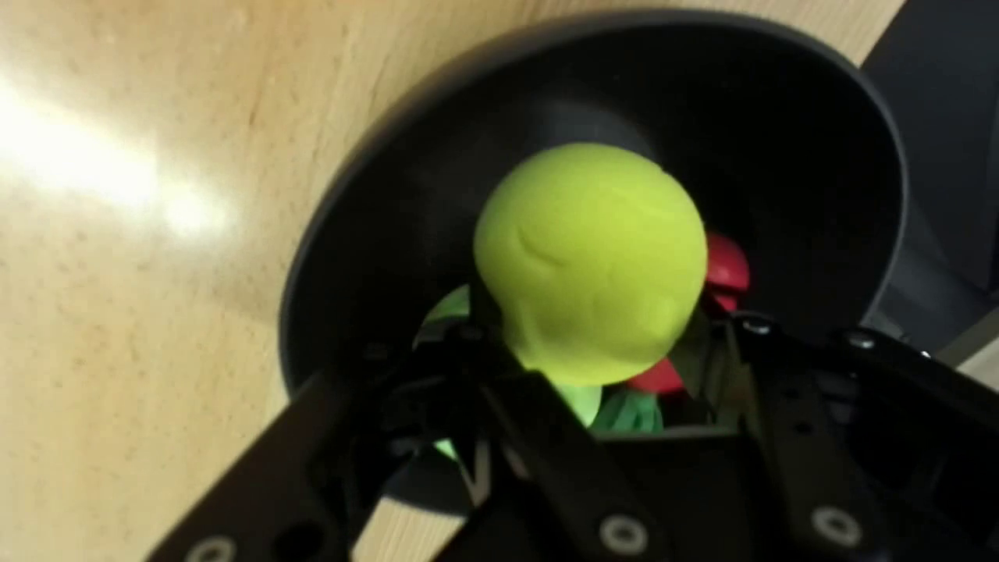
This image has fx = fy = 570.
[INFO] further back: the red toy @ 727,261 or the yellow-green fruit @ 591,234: red toy
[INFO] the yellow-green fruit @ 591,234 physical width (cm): 5.3
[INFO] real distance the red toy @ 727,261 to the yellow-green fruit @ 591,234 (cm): 8.2
